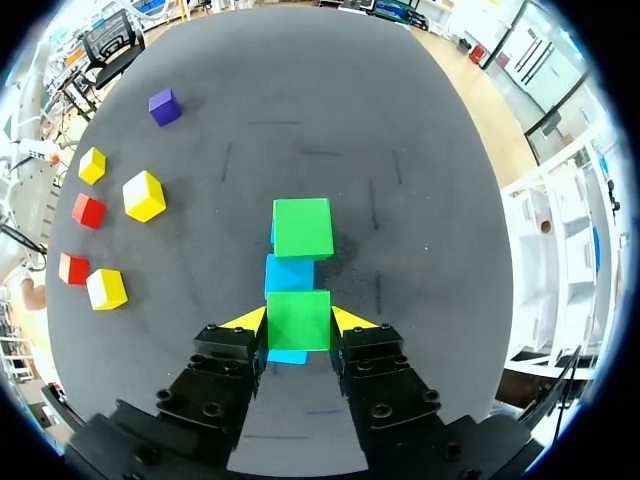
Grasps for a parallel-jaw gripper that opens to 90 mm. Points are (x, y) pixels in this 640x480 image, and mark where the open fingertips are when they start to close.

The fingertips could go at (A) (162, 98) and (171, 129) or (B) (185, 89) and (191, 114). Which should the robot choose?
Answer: A

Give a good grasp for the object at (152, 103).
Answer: [[149, 121], [187, 100]]

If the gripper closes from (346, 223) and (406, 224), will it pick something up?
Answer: No

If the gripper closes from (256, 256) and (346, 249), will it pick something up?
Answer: Yes

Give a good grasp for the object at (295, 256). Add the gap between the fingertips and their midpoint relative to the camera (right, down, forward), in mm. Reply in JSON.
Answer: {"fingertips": [[261, 241], [340, 239]], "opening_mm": 50, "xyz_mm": [-3, 5, 134]}

